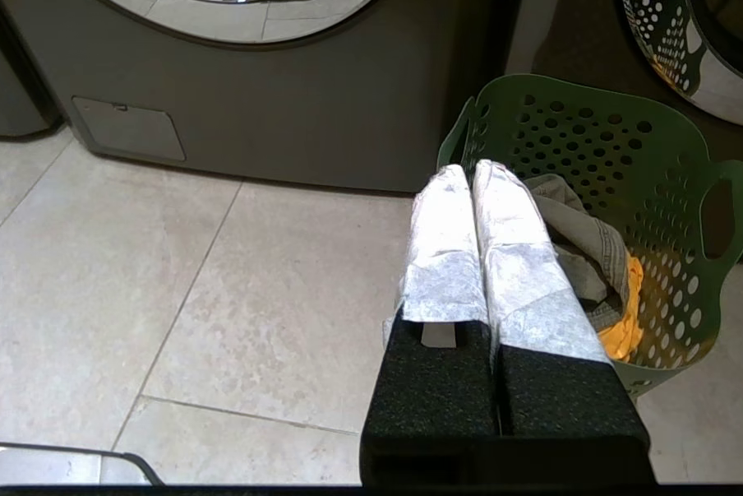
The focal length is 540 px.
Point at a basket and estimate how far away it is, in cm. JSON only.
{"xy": [543, 124], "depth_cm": 73.5}
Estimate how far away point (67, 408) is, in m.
0.678
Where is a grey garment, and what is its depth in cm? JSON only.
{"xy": [587, 239], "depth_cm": 66.2}
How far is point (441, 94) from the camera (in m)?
0.762
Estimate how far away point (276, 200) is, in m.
0.929
